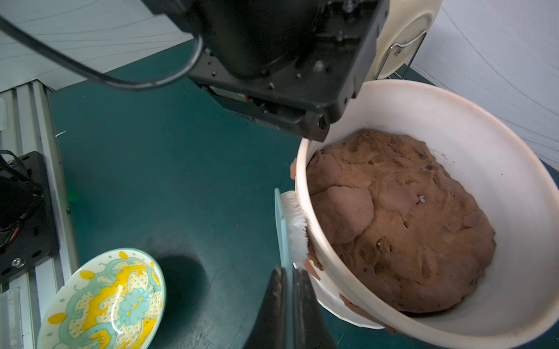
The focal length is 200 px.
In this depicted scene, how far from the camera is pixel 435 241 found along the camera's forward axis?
182 mm

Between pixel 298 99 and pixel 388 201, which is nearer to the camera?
pixel 298 99

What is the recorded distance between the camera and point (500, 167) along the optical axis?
0.188 meters

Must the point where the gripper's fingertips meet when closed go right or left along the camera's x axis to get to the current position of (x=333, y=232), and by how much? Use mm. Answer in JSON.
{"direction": "right", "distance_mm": 48}

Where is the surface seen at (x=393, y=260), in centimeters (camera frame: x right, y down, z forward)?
(10.2, 7.6, 18.0)

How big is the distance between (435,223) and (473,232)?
0.094 feet

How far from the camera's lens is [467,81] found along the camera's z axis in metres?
0.407

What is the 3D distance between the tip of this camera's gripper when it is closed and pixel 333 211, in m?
0.110

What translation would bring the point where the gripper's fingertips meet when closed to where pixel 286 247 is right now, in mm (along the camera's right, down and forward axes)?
(2, -15, 2)

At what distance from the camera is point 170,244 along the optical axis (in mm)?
295

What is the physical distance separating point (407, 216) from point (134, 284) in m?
0.339

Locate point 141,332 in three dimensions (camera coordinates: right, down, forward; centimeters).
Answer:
(-16.8, 17.8, 23.2)

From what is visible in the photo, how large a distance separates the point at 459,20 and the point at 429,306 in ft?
1.604

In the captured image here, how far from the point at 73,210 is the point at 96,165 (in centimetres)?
7.9

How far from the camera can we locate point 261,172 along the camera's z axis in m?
0.355

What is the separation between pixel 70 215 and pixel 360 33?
45.3 cm

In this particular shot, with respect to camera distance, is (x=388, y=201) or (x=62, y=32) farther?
(x=62, y=32)

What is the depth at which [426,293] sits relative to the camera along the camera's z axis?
16.1cm

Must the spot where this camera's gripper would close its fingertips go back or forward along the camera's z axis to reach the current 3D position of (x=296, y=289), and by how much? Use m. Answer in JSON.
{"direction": "back", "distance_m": 0.020}

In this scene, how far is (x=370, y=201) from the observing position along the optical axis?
198 mm

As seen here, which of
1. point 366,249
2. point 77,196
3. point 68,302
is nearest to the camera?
point 366,249

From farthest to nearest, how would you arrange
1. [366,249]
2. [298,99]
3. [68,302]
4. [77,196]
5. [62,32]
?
[62,32] > [77,196] > [68,302] > [366,249] > [298,99]

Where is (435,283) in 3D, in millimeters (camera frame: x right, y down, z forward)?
(128, 88, 164)

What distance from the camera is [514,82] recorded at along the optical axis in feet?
1.151

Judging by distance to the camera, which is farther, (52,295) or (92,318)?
(52,295)

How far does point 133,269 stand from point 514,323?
0.364m

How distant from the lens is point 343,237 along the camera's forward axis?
0.185m
